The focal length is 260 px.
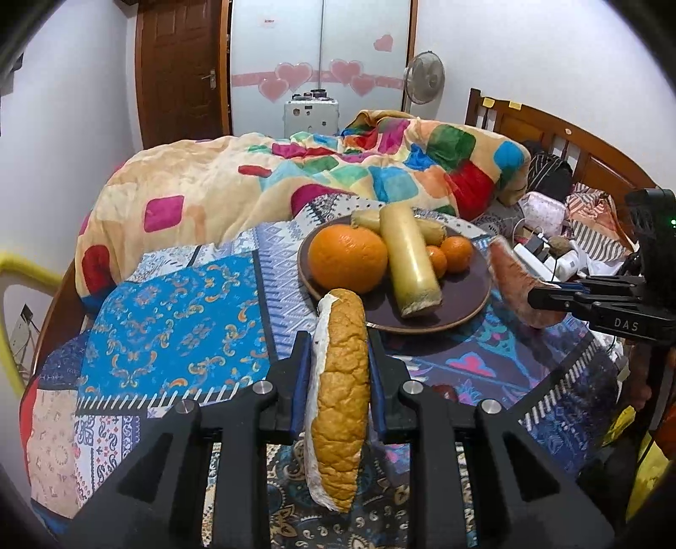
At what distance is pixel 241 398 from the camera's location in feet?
0.234

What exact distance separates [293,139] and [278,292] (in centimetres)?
91.0

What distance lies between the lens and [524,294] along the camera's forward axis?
0.186 meters

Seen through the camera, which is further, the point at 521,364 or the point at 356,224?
the point at 356,224

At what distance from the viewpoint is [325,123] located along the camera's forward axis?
149.8 cm

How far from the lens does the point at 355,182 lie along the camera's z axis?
542 millimetres

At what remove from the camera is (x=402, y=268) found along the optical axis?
0.656ft

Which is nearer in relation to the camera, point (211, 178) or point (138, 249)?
point (138, 249)

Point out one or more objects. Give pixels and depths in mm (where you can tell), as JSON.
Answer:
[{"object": "yellow-rinded peel slice", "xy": [338, 406], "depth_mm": 83}, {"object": "brown plate", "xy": [461, 304], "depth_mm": 210}, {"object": "long yellow stalk", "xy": [410, 258], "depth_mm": 201}, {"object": "small orange", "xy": [436, 260]}, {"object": "shorter stalk", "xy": [431, 230], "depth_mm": 256}]

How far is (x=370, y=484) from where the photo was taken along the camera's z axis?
0.112m

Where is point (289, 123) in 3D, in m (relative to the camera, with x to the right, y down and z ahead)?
(-0.319, -0.967, 1.464)

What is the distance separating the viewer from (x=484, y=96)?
117.9cm

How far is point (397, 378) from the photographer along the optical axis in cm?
8.5

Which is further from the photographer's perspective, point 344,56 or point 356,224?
point 344,56

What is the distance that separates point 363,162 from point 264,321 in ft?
1.745

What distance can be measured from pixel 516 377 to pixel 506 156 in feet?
1.994

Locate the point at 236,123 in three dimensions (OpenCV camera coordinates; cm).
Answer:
(-76.7, -111.9, 161.2)

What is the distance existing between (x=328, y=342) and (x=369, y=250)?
116 millimetres
